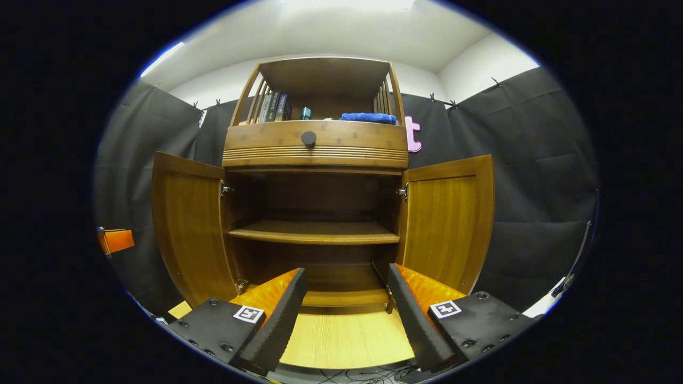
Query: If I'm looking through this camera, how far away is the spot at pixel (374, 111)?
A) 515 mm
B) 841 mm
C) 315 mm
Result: B
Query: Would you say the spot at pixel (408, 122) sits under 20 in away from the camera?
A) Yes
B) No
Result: B
